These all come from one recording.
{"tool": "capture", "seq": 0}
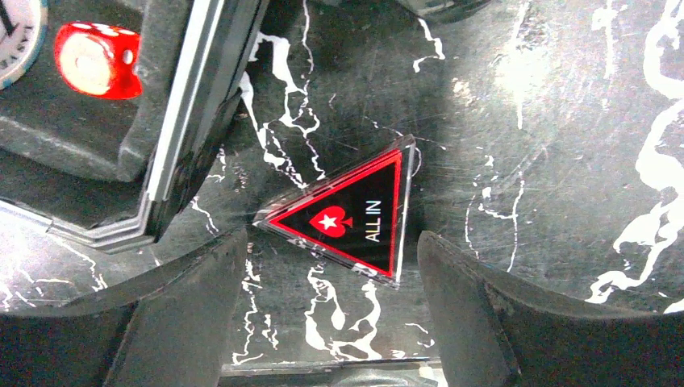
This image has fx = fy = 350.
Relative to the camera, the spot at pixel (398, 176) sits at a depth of 133 mm.
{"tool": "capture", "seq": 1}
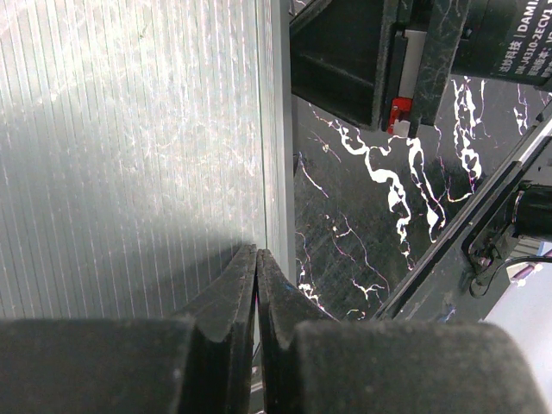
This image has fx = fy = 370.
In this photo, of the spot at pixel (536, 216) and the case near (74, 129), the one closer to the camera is the case near (74, 129).
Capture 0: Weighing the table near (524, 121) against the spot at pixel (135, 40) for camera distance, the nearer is the spot at pixel (135, 40).
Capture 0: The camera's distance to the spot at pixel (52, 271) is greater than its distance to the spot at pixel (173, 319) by 89 mm.
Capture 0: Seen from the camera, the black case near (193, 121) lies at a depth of 80 mm.
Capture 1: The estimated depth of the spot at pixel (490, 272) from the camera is 435 mm.
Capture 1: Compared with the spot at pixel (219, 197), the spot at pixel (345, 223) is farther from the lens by 173 mm.
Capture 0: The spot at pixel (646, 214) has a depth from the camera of 140 mm.
